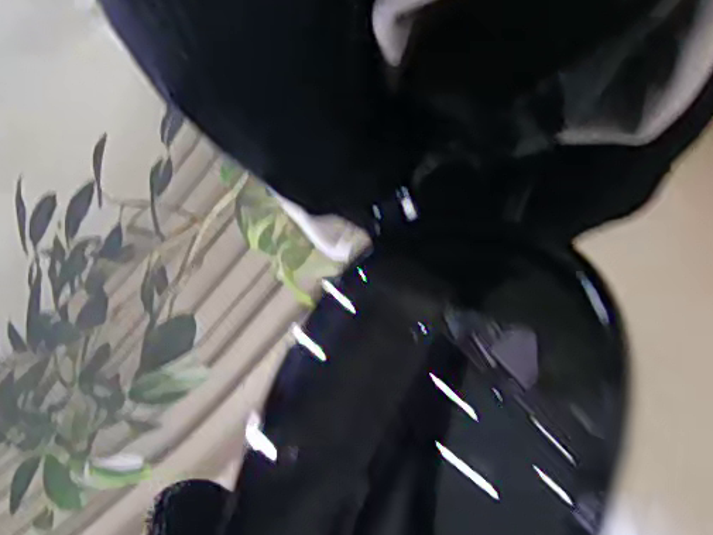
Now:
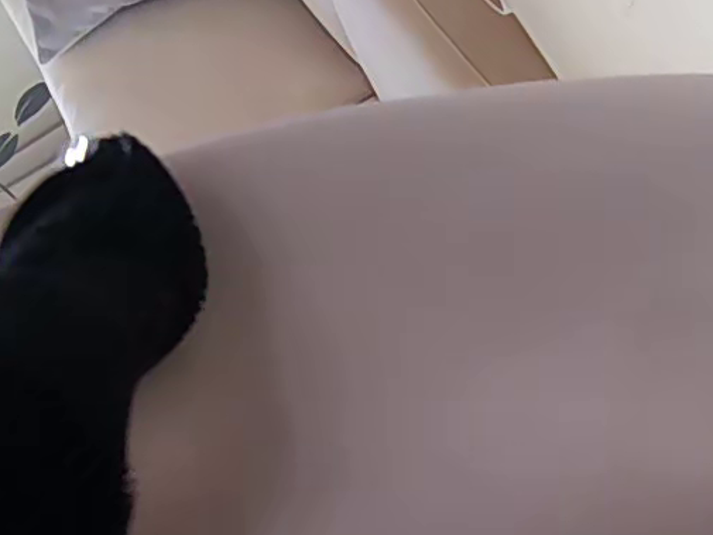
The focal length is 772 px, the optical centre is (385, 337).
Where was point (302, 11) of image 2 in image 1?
out of view
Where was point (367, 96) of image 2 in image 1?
out of view
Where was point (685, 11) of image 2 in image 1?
out of view
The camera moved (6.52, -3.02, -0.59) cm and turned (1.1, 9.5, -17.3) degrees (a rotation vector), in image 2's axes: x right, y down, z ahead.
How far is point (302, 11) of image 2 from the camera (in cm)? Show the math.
In image 1: out of view, so can't triangulate
Estimated depth ≈ 58.0 cm
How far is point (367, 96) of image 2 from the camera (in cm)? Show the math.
In image 1: out of view, so can't triangulate
Estimated depth ≈ 53.2 cm
